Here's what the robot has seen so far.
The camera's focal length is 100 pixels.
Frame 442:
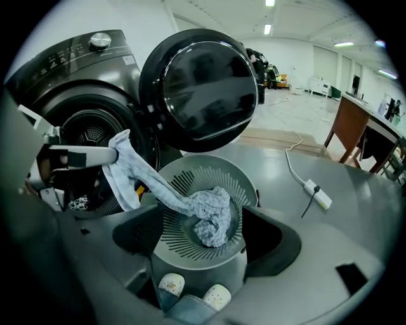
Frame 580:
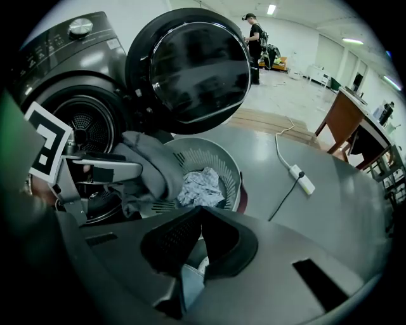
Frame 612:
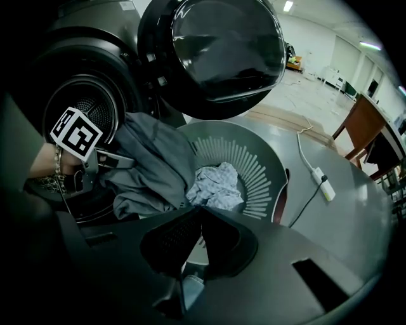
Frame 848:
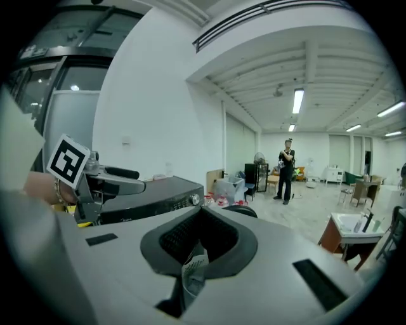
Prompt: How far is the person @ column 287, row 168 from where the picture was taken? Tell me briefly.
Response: Around 214 centimeters.

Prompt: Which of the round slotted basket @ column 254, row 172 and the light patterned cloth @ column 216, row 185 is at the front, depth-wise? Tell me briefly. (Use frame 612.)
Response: The round slotted basket is in front.

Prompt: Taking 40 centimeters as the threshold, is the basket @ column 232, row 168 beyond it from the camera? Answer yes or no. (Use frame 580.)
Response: No

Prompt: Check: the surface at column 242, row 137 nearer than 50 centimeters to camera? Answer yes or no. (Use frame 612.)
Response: Yes

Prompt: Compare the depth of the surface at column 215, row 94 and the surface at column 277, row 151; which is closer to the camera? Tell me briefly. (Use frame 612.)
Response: That's the surface at column 215, row 94.

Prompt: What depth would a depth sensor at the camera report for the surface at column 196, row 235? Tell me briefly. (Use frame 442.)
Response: 40 centimeters.

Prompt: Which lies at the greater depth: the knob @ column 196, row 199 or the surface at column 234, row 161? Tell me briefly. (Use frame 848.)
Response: That would be the surface at column 234, row 161.

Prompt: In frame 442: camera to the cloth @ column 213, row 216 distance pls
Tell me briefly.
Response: The camera is 40 centimeters from the cloth @ column 213, row 216.

